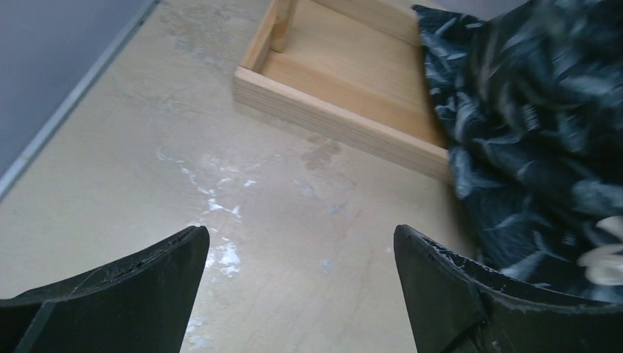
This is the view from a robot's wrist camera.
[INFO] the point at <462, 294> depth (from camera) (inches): 3.1
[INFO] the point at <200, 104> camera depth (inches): 15.7
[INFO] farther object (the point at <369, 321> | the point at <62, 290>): point at <369, 321>
